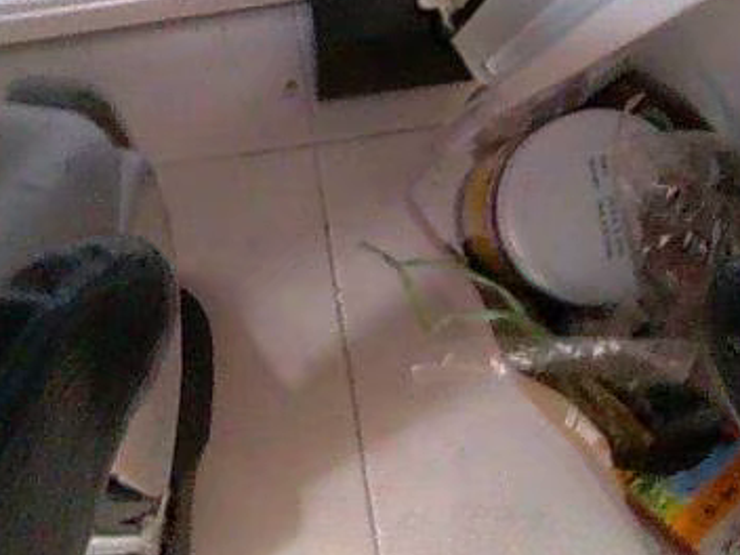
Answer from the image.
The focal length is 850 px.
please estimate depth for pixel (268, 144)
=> about 55.5 centimeters
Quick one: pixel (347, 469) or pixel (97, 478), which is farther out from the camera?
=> pixel (347, 469)
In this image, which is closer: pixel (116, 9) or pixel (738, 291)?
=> pixel (738, 291)
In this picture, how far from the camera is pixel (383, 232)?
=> about 56.6 centimeters
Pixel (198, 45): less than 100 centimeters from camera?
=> yes
